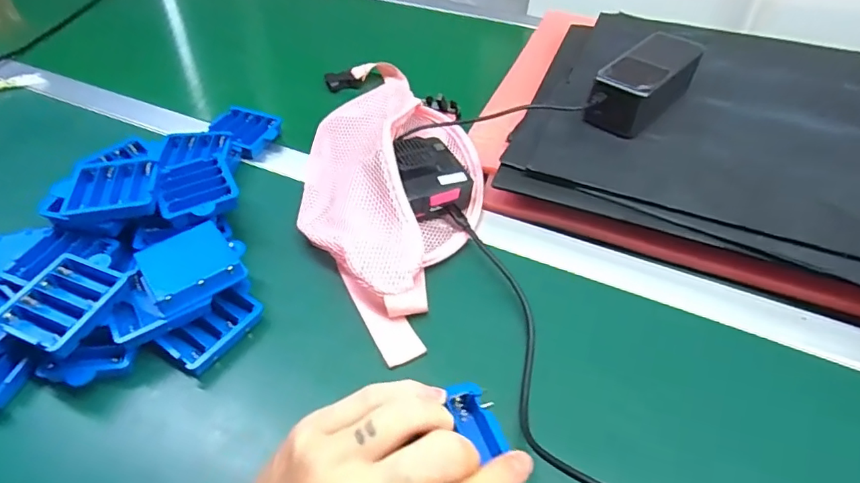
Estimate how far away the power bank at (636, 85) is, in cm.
50.1
